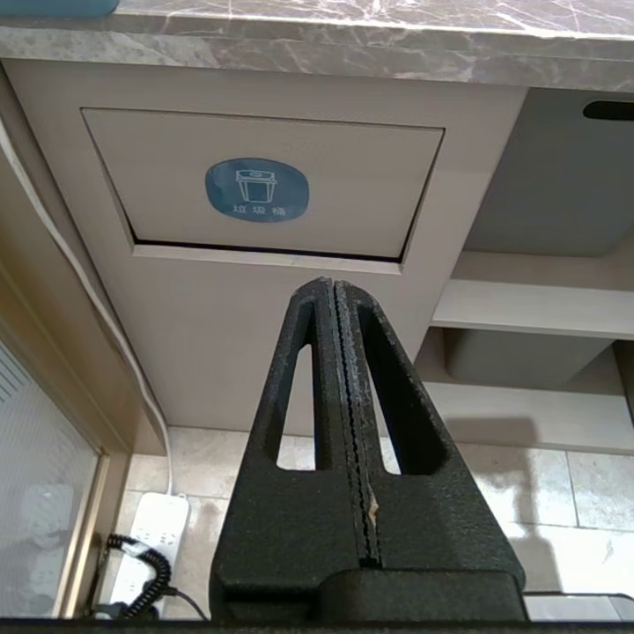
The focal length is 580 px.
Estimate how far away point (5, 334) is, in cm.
64.1
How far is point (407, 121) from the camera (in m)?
0.464
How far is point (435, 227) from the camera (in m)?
0.575
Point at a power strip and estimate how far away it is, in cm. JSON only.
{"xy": [162, 509], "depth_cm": 104.5}
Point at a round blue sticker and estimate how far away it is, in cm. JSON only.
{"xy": [256, 186], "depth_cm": 55.7}
